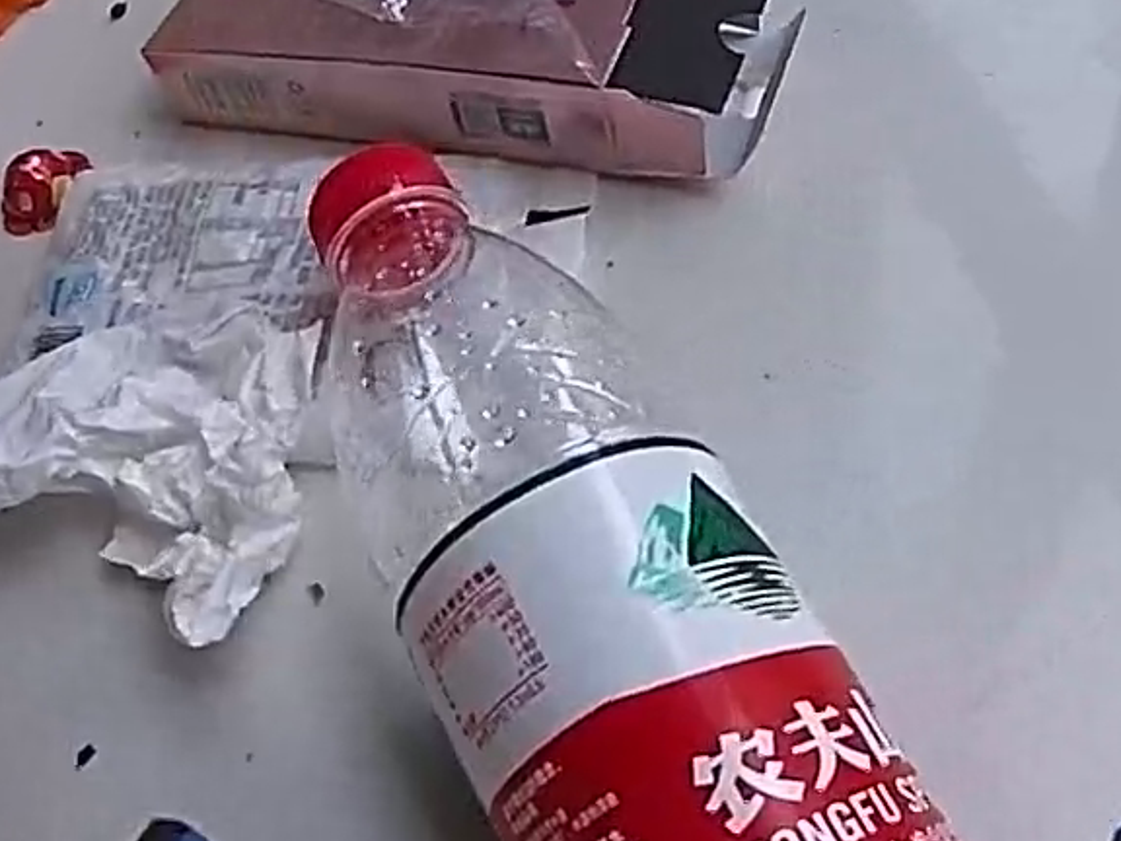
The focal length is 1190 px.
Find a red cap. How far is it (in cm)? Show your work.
Location: (364, 176)
Endpoints: (308, 218), (435, 158)
Size in pixels = sqrt((435 - 308)^2 + (218 - 158)^2) = 140 px
Actual size: about 2.9 cm
Distance = focal length * actual size / size in pixels = 1190 * 2.9 / 140 = 24.6 cm
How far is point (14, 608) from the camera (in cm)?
24.6
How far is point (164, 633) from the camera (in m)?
0.240
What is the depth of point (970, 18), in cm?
29.8
